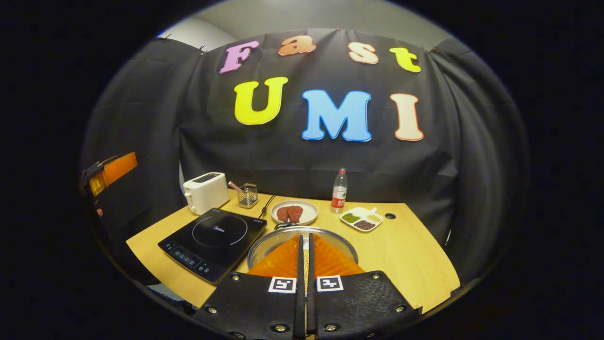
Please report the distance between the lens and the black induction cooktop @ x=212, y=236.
15 in
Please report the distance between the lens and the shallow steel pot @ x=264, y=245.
15 in
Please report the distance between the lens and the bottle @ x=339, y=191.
25 in
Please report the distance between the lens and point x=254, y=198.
28 in
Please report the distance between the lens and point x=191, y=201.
21 in
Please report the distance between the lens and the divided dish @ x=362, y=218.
23 in
